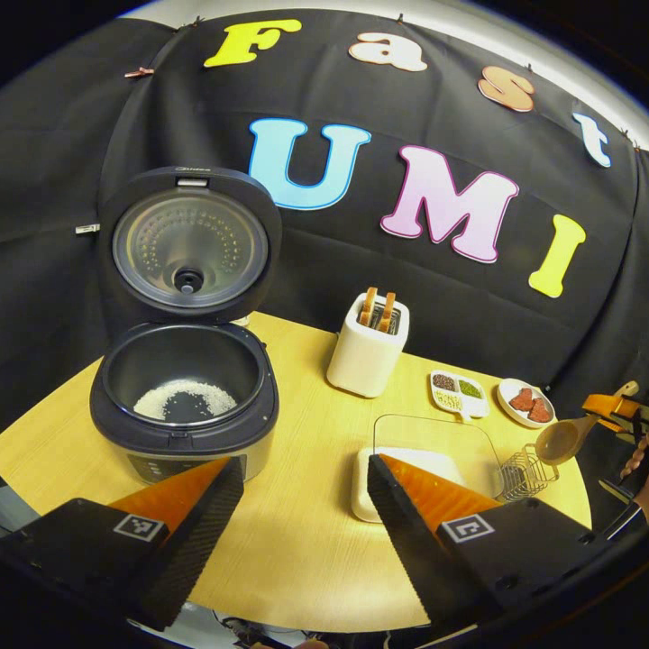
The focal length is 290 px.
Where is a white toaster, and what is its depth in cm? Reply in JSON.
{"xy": [369, 350], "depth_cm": 50.7}
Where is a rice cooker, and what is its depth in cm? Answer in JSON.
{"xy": [185, 397], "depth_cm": 41.2}
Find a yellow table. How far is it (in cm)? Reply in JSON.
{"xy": [301, 540], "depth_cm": 27.8}
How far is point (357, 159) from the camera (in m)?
0.61
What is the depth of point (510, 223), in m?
0.58
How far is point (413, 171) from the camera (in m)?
0.59
